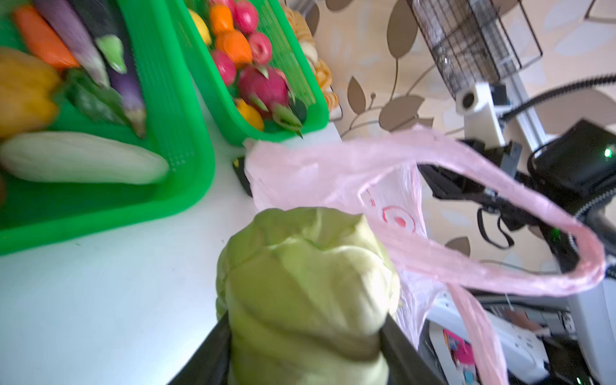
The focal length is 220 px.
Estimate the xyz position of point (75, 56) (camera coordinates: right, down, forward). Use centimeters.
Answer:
(-26.2, -14.3, 24.1)

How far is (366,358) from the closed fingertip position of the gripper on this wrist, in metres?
0.03

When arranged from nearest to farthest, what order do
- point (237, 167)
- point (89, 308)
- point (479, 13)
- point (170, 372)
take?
point (89, 308) < point (170, 372) < point (237, 167) < point (479, 13)

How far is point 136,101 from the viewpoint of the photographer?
28.1cm

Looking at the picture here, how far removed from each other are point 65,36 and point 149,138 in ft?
0.40

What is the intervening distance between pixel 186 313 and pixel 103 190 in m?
0.17

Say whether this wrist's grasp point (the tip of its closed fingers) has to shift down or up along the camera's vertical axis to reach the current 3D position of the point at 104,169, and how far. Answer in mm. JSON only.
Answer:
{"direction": "up", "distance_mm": 74}

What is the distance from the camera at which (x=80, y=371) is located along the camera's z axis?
20.5cm

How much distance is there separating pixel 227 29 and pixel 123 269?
42.0 centimetres

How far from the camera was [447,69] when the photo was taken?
17.15 inches

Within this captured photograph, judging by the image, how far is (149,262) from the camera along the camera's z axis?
265 mm

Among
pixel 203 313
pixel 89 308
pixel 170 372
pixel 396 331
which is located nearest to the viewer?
pixel 396 331

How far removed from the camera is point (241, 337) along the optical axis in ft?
0.23

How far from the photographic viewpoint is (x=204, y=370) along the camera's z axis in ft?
0.20

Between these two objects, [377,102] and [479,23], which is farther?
[377,102]

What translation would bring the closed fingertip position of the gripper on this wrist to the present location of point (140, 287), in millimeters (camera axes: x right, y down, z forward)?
(-197, 54, 159)

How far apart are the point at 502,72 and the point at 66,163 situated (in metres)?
0.74

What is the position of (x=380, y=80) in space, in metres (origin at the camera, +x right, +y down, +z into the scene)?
(0.219, -0.316, 0.645)

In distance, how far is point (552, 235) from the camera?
256 mm

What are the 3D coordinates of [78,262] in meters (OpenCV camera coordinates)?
(-0.242, 0.069, 0.225)

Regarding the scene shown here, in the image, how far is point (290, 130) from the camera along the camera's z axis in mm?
373

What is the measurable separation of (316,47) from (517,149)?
675mm

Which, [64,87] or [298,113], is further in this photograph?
[298,113]

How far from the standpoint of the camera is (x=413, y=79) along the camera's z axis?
1.960 feet

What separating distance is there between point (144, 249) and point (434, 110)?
698mm

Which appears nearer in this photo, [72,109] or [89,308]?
[89,308]

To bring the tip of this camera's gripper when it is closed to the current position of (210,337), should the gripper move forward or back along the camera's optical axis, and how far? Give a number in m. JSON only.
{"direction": "back", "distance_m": 0.022}
